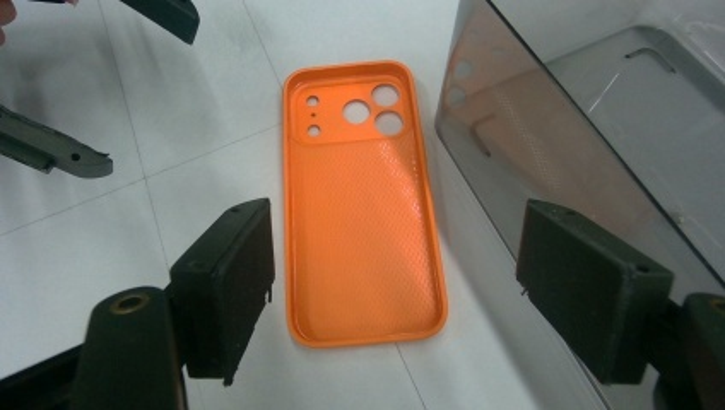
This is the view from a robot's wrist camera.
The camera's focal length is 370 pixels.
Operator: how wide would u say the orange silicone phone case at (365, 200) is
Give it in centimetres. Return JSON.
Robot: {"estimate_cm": 7.6}
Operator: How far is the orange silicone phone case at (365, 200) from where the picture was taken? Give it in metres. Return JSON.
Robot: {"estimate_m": 0.199}
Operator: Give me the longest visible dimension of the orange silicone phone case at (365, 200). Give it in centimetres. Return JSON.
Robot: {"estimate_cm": 15.6}
